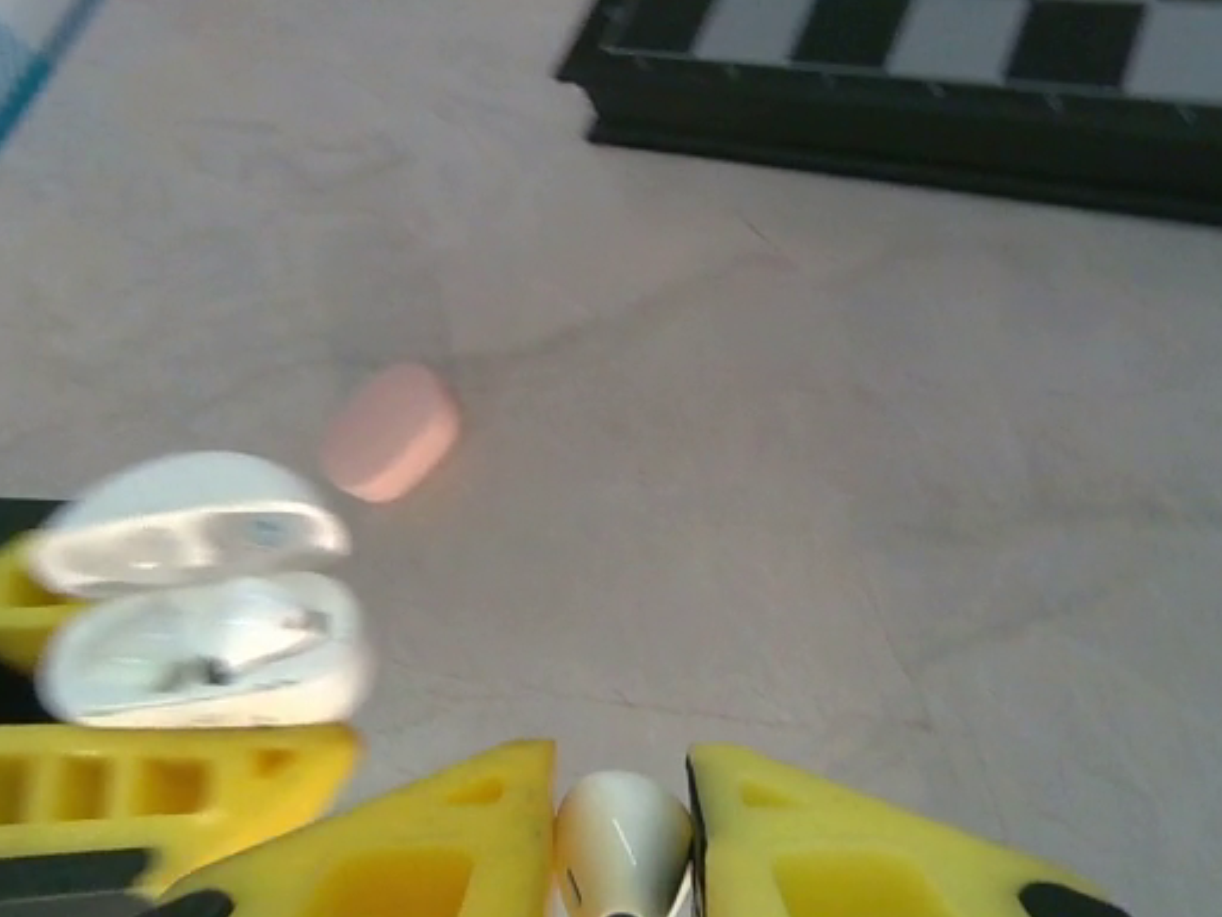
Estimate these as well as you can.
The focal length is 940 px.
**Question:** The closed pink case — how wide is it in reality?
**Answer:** approx. 0.058 metres

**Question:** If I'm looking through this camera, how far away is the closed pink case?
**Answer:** approx. 0.370 metres

